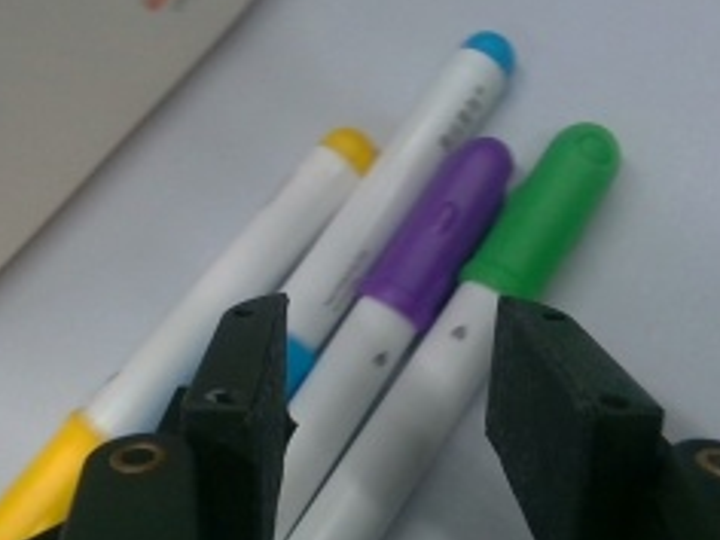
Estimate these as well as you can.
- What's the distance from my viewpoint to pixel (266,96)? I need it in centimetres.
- 18.2 cm
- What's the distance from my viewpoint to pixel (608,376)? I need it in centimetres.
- 7.7 cm
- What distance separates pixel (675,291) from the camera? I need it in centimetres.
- 14.8 cm
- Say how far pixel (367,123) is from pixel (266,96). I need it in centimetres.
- 3.0 cm
